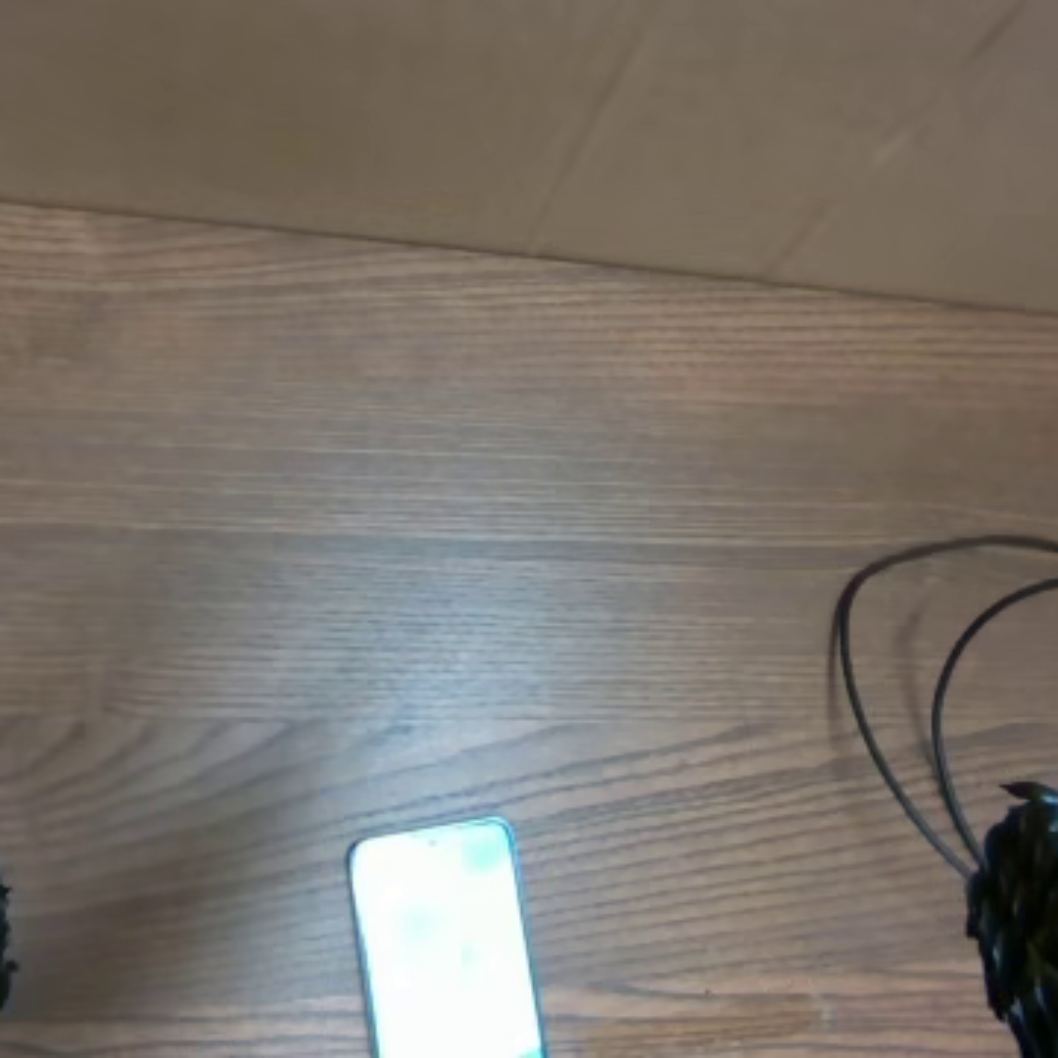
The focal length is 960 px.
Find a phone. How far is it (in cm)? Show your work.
Pixel: (451, 994)
Edges: (363, 959), (523, 936)
Apparent size = √((523 − 363)² + (959 − 936)²) = 162 px
True size ≈ 7.3 cm
Distance = focal length × true size / apparent size = 960 × 7.3 / 162 = 43.3 cm
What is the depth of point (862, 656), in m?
0.516
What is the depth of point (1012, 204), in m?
0.498
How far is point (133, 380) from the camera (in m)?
0.468
